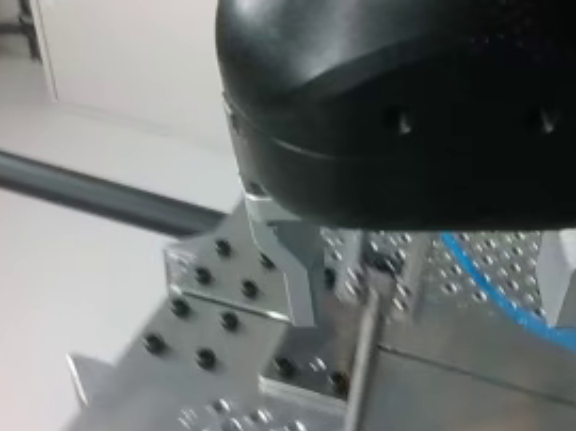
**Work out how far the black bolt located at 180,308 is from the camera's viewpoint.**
14.9 inches

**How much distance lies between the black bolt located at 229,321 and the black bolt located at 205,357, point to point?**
1.1 inches

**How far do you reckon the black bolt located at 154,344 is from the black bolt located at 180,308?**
1.2 inches

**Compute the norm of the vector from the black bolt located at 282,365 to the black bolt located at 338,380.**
1.2 inches

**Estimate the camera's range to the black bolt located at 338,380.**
13.9 inches

